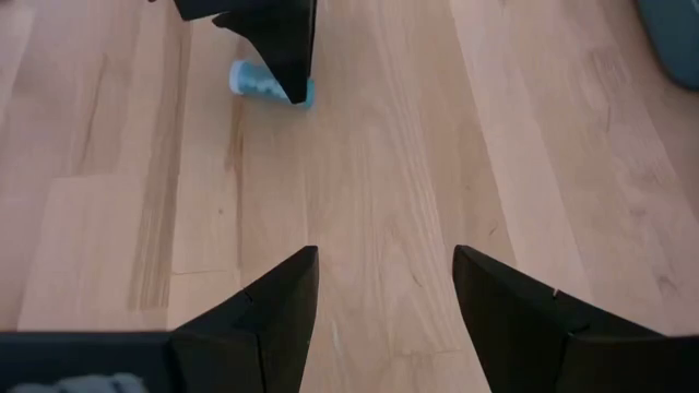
### Would you say the point at [55, 100] lies more than 20 in from where the camera is?
no

### Would you say the point at [379, 133] lies more than 6 in from where the camera is?
yes

### Would you say the point at [128, 273] lies more than 20 in from where the camera is?
no

### Would you say the point at [35, 102] lies more than 20 in from where the camera is?
no

### Would you say the point at [362, 28] lies more than 8 in from where the camera is?
yes

### Would you say the point at [38, 257] lies more than 6 in from where the camera is?
yes

### Find the depth of the point at [181, 180].
about 10.2 in

### How long would a straight line from the point at [181, 180] to the point at [55, 100] be?
about 5.2 in

